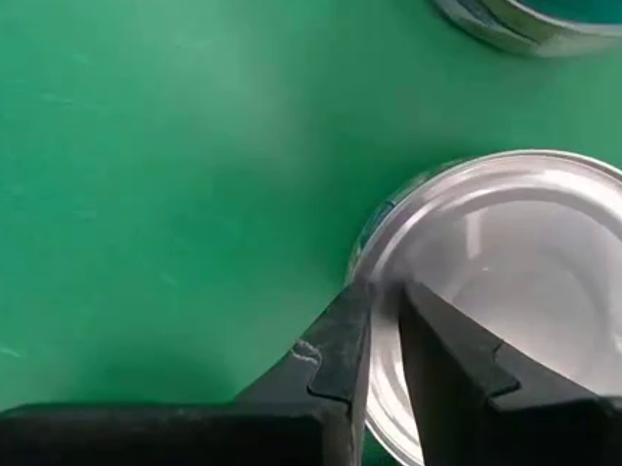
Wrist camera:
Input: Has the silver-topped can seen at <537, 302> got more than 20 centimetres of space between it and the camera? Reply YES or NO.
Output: NO.
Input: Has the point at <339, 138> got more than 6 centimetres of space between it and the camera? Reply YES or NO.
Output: YES.
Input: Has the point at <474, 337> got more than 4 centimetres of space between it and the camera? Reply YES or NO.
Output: YES.
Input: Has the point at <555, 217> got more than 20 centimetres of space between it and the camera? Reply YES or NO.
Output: NO.
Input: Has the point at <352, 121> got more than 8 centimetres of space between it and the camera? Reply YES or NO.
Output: YES.
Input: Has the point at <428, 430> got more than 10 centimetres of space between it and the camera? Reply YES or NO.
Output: NO.
